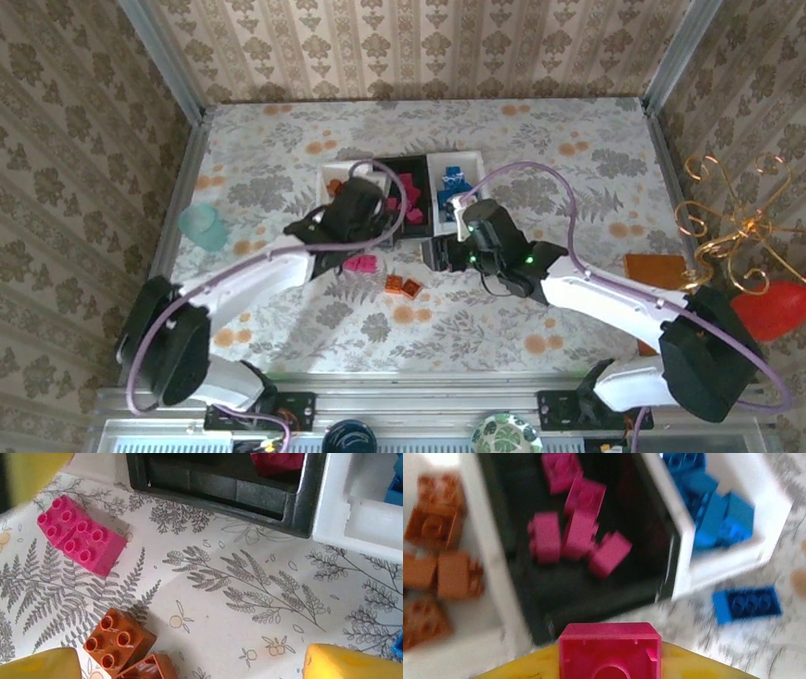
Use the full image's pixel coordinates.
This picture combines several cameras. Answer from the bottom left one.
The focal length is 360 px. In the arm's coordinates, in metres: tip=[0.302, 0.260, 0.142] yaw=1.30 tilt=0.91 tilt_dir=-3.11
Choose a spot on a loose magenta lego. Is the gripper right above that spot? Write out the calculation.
Loose magenta lego: pixel (81, 534)
Where the gripper would land: (272, 675)
Gap right in the image ~ -0.123 m
Gap up in the image ~ 0.097 m
Image right, in the arm's axes = (cos(yaw), sin(yaw)) = (cos(1.30), sin(1.30)) = (0.267, 0.964)
Image up, in the arm's axes = (-sin(yaw), cos(yaw)) = (-0.964, 0.267)
Move = gap right * image right + gap up * image up = -0.123 * (0.267, 0.964) + 0.097 * (-0.964, 0.267) = (-0.126, -0.093) m
Goal = tip + move = (0.302, 0.260) + (-0.126, -0.093) = (0.176, 0.167) m
Distance to move = sqrt((-0.126)**2 + (-0.093)**2) = 0.157 m
Lined up (within 0.02 m)? 0.157 >= 0.02, so no
